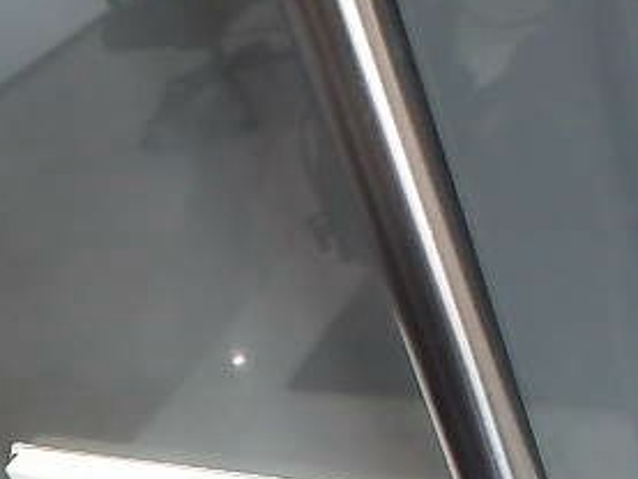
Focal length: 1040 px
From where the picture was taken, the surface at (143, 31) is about 0.366 m away.
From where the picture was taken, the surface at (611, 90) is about 0.298 m away.
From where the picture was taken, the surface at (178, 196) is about 0.401 m away.
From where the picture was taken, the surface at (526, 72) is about 0.307 m away.
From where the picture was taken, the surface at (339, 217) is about 0.369 m away.
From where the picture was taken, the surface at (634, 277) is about 0.326 m away.
